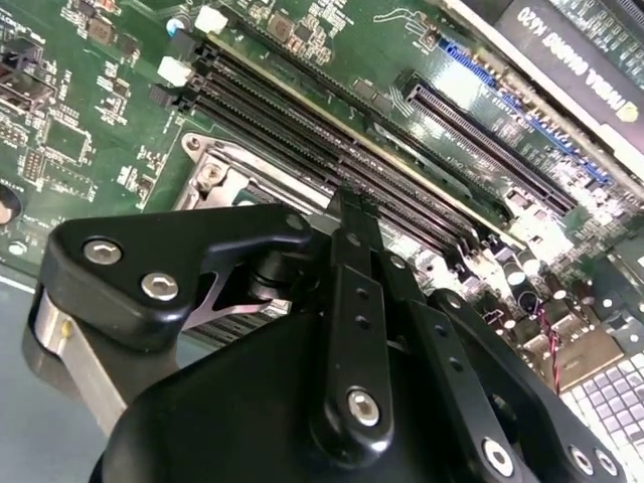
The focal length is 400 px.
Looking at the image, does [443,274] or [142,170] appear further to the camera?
[443,274]

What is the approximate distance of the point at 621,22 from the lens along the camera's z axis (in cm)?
13.3

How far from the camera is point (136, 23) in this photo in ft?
0.46

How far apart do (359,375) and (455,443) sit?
0.02 meters

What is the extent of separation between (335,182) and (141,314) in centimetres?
11.6

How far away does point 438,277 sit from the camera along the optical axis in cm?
20.4

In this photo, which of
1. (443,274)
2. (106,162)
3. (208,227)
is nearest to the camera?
(208,227)

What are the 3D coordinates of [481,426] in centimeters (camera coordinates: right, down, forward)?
(2.8, 3.2, 6.8)

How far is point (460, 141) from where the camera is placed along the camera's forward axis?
15.3 centimetres

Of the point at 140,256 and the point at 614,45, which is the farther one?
the point at 614,45

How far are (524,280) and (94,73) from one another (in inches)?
8.43

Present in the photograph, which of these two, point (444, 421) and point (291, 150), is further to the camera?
point (291, 150)

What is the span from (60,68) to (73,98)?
0.01 meters

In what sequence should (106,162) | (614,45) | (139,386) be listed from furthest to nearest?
(106,162), (614,45), (139,386)

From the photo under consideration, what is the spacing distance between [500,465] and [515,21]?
0.08 metres

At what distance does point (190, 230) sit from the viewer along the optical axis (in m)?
0.09

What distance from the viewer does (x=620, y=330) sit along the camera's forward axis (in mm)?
185

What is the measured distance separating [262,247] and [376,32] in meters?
0.09

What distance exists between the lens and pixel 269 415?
62mm

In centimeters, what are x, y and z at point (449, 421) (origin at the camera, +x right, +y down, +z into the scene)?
(2.2, 3.1, 6.8)

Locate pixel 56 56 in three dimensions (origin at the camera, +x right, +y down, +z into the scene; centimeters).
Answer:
(-9.7, -6.7, 14.6)

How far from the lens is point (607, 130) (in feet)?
0.28

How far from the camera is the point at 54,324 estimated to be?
0.07m
